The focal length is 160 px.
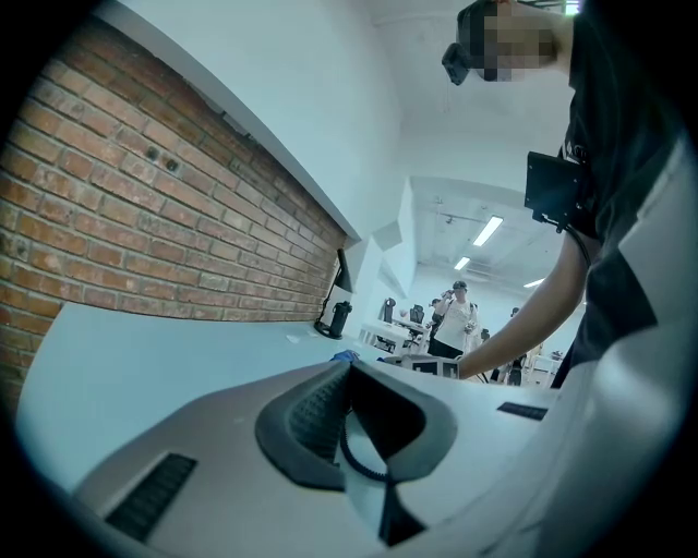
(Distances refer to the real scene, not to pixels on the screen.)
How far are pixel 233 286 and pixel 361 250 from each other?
2.910 feet

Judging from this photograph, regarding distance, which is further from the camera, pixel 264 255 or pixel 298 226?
pixel 298 226

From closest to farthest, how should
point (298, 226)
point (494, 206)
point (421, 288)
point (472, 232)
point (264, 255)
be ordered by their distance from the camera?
point (264, 255) → point (298, 226) → point (494, 206) → point (472, 232) → point (421, 288)

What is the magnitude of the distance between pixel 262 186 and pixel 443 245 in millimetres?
4876

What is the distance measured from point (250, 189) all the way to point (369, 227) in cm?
91.1

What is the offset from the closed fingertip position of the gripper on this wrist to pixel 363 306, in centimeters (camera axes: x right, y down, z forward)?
(12.0, 20.1, 130.6)

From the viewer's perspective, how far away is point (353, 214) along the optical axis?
101.6cm

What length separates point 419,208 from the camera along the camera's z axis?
3160 millimetres

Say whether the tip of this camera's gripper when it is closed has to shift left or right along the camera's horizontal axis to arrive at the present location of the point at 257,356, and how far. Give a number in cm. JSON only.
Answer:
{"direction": "left", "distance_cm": 28.3}

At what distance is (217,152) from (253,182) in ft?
0.573

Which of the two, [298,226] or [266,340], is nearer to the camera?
[266,340]

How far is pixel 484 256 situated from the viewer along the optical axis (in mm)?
3992

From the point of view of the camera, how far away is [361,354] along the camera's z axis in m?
0.767

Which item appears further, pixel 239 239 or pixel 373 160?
pixel 373 160

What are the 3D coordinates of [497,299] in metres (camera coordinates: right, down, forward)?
(5.108, 0.737, 4.495)

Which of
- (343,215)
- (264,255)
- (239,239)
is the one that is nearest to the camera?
(239,239)

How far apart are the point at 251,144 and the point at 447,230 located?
4184mm

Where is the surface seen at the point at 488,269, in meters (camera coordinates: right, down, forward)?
(4.727, -0.274, 4.623)

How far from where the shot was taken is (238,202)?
0.501 m

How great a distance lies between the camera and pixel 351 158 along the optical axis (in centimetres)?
83.7

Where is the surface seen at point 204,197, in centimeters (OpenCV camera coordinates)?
(-46.0, -25.6, 39.4)

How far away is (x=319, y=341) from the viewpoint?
76.8cm

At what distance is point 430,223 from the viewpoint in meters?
3.543

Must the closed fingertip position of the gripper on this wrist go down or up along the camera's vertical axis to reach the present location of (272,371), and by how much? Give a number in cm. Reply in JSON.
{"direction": "down", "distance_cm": 20.4}

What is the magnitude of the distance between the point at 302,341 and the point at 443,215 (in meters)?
3.615

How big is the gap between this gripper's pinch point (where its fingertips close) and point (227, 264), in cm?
62.7

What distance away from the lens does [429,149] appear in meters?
1.323
